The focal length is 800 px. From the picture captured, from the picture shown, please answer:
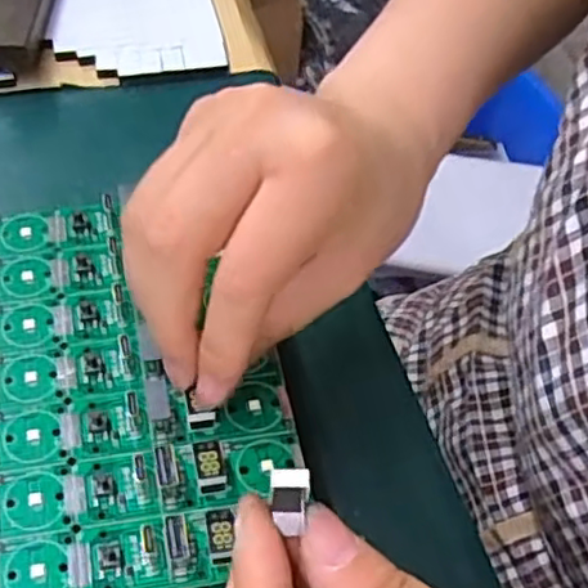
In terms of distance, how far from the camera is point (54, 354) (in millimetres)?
256

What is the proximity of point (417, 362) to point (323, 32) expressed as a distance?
904 millimetres

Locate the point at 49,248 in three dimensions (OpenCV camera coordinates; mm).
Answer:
(-89, -16, 284)

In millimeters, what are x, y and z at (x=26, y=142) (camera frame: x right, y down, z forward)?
(-130, -72, 382)

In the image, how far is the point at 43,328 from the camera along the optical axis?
261mm

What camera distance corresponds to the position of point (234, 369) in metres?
0.226

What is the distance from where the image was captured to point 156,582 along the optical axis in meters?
0.213

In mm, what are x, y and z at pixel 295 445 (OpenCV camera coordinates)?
(0, 47, 243)

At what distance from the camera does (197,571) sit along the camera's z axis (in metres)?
0.216

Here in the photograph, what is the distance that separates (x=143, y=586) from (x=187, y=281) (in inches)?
3.36

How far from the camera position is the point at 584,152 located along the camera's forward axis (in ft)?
0.800

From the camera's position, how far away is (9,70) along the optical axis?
15.55 inches

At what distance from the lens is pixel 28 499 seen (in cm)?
22.3

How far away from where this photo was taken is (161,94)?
0.403 meters

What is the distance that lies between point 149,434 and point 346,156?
0.101 metres
